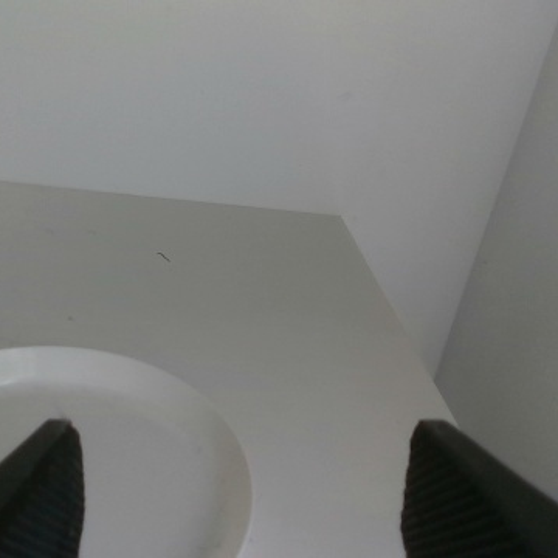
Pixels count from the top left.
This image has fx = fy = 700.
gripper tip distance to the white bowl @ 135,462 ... 235 millimeters
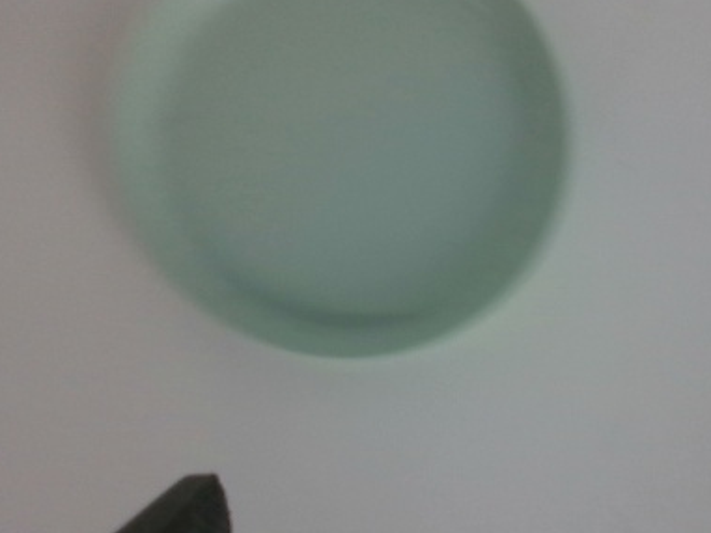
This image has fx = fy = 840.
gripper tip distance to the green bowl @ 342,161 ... 267 millimeters
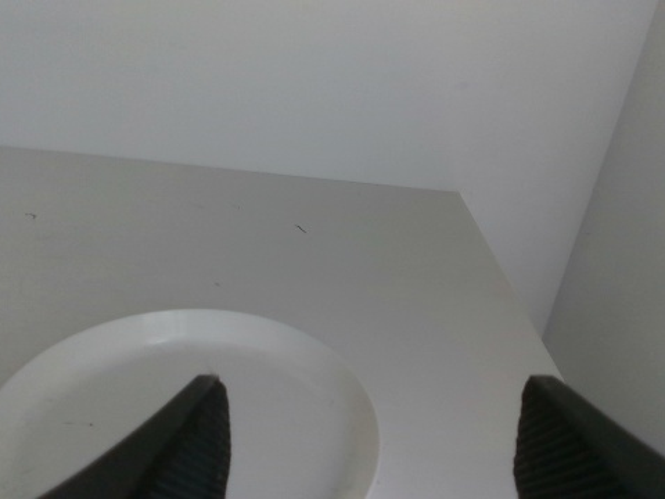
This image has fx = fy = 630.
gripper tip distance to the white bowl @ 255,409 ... 236 millimeters
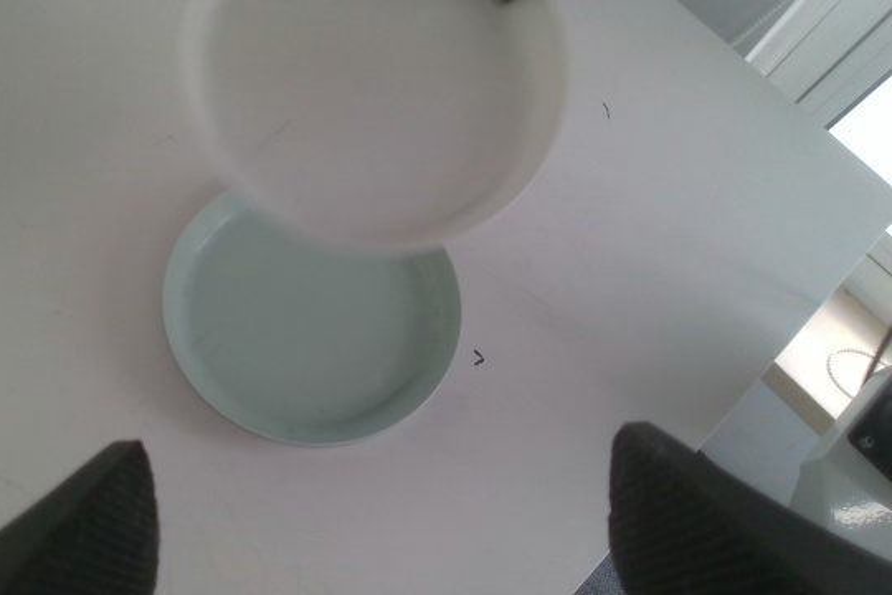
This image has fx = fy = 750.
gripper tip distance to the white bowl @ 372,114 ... 279 millimeters
